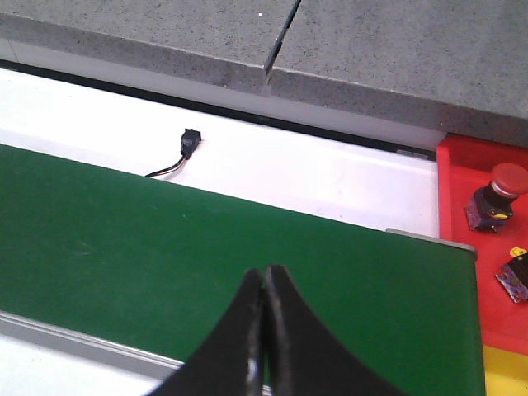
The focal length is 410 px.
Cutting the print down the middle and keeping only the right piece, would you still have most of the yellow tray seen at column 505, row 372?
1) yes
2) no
1
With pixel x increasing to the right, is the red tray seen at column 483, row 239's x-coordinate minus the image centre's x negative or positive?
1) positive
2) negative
1
